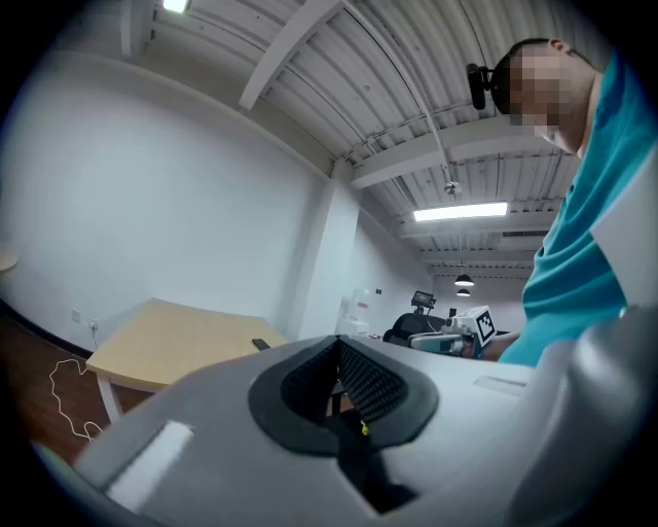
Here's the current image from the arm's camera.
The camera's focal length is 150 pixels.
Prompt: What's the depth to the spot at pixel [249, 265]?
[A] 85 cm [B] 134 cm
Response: B

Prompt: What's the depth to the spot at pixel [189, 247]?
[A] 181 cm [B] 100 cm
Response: B

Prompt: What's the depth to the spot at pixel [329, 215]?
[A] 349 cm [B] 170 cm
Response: B

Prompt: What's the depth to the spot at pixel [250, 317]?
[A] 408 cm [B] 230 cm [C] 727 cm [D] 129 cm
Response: D

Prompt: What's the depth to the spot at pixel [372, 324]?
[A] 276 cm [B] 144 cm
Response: A

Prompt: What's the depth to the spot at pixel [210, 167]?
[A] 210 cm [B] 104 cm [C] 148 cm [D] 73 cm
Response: B

